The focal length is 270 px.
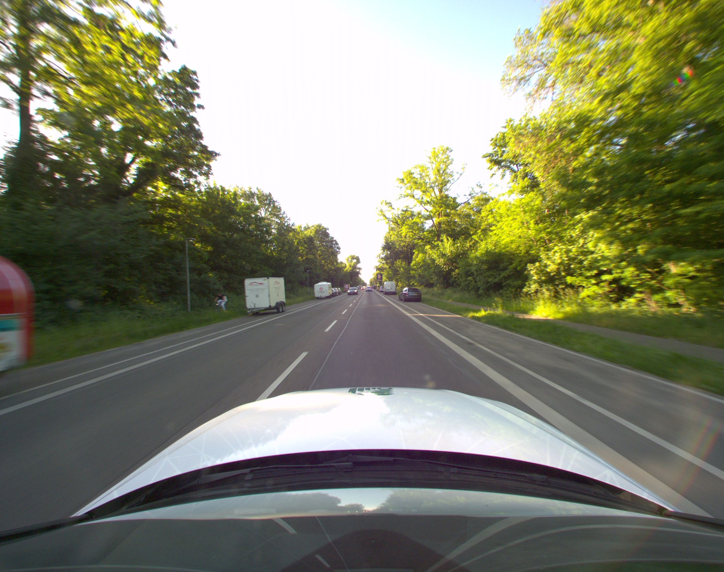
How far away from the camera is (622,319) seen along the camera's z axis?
31.6 feet

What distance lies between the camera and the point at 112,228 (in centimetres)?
1291

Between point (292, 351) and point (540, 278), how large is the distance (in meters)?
15.3

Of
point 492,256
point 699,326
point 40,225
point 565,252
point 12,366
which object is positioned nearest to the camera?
point 12,366

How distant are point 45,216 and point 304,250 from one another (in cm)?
5555

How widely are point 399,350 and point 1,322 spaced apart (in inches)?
274

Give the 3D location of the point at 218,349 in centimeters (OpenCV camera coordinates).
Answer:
(-396, 171, 722)

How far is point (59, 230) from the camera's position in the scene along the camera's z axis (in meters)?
10.7

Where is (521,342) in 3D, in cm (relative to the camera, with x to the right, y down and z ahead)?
(407, 152, 717)

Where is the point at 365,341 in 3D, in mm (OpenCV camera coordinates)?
(-42, 1535, 7355)

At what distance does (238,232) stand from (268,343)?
28.1 metres

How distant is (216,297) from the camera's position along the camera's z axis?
22.6 m

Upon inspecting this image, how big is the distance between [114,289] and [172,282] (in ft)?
27.4

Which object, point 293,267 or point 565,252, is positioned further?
point 293,267

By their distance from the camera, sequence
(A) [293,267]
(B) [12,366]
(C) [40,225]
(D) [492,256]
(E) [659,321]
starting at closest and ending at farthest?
(B) [12,366]
(E) [659,321]
(C) [40,225]
(D) [492,256]
(A) [293,267]

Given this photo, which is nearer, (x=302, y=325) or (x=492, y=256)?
(x=302, y=325)

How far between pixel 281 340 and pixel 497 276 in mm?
17940

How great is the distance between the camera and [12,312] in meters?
4.39

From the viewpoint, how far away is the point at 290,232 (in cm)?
5946

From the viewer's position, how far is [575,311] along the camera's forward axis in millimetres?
12223

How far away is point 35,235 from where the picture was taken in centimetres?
942

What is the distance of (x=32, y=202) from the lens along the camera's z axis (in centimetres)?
951

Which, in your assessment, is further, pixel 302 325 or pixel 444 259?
pixel 444 259
